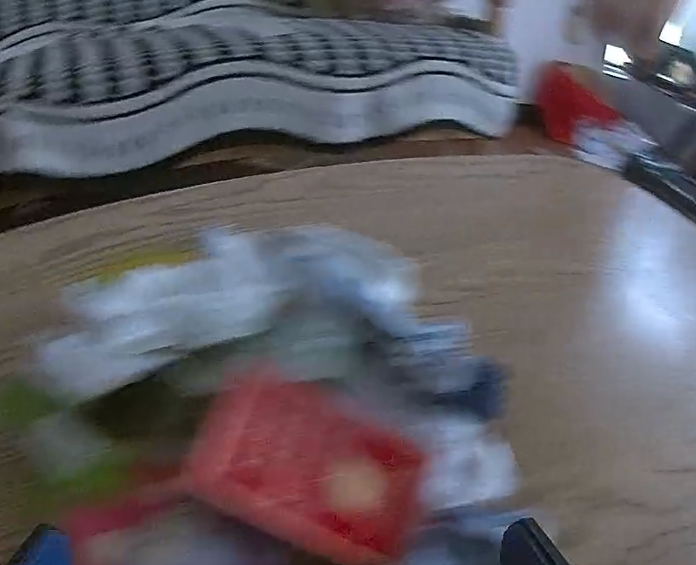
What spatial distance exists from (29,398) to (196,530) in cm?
10.3

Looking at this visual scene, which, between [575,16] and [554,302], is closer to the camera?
[554,302]

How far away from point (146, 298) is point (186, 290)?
1.8 cm

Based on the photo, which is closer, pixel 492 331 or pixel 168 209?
pixel 492 331

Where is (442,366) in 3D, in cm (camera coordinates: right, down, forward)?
(4.4, 3.8, 24.4)

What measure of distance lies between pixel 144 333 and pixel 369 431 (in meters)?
0.102

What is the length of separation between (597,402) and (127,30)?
1202mm

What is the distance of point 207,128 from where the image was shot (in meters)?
0.880

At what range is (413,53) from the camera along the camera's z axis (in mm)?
1015

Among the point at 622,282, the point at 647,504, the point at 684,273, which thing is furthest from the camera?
the point at 684,273

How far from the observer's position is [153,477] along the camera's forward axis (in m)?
0.172

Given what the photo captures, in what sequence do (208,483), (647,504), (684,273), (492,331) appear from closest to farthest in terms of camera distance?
(208,483) → (647,504) → (492,331) → (684,273)

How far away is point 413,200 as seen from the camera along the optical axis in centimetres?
47.8

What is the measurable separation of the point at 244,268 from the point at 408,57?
0.893 m

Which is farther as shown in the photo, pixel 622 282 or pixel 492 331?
pixel 622 282

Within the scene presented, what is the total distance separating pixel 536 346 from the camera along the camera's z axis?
0.333m

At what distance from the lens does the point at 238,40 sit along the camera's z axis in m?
0.897

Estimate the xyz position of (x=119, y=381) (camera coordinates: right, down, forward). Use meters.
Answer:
(-0.089, 0.037, 0.193)

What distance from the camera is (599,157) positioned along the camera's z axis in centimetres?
213.9

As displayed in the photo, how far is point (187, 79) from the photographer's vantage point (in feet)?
2.725

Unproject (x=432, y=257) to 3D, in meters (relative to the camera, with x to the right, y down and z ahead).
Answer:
(0.064, -0.020, 0.404)

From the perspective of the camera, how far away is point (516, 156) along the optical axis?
0.620 meters
